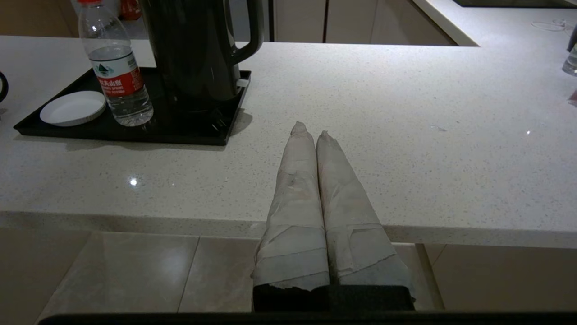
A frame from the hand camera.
From where the camera stands, is the tray seen at <135, 131> or the spot at <67, 76> closer? Answer: The tray seen at <135, 131>
Work out how far the spot at <105, 148> is from the camera's viewpoint. A rough figure will do. Spell it out. Answer: Four hundred twenty millimetres
How far off is the spot at <99, 128> from whoever took this picture? A rough figure will do. Spell it out. Answer: Four hundred forty-five millimetres
Which is nearer in depth, the spot at <75, 66> or the spot at <275, 135>? Answer: The spot at <275, 135>
